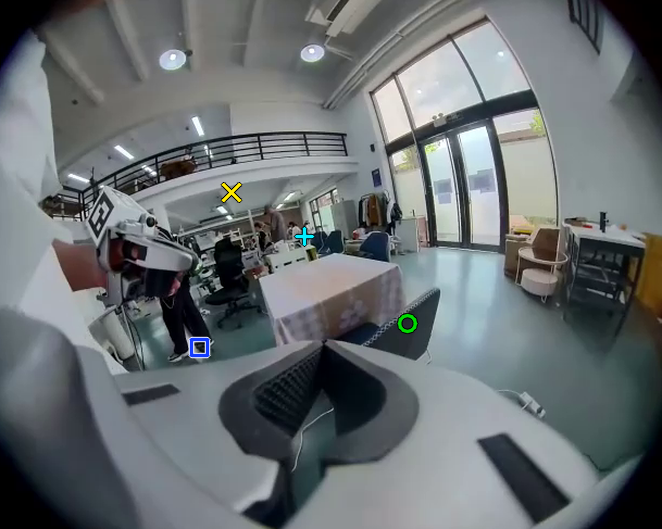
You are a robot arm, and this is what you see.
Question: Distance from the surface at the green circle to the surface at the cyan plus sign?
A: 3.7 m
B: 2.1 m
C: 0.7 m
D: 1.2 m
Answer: B

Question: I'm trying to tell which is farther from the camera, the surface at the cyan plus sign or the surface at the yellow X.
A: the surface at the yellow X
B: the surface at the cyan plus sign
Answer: A

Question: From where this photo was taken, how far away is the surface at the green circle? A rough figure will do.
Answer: 0.4 m.

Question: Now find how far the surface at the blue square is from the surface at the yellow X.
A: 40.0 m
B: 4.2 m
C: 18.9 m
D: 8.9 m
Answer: B

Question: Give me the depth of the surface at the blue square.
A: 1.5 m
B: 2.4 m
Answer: A

